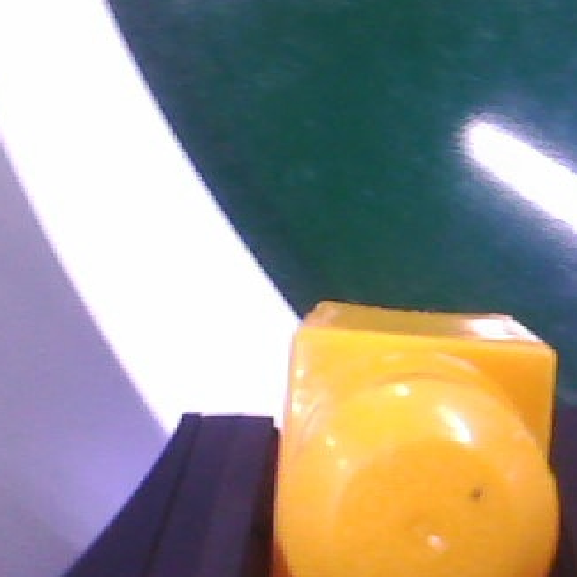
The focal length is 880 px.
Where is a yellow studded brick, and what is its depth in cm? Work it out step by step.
Position in the image: (420, 510)
Edges: (275, 497), (557, 512)
Apparent span = √((557 - 275)² + (512 - 497)²) = 282 px
Real span ≈ 3.0 cm
Distance from the camera = focal length × real span / apparent span = 880 × 3.0 / 282 = 9.4 cm
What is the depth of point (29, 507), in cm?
93.7
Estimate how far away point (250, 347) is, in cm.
34.2
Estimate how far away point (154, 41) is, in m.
0.426
